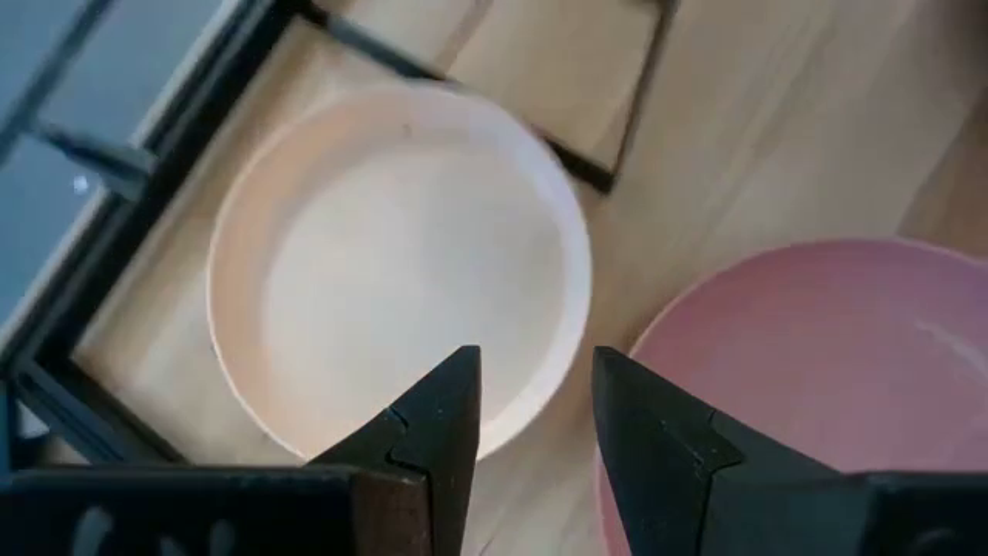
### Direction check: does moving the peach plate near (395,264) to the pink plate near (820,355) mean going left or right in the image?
Right.

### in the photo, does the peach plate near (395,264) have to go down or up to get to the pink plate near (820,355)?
Down.

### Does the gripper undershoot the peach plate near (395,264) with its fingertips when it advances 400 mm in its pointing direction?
No.

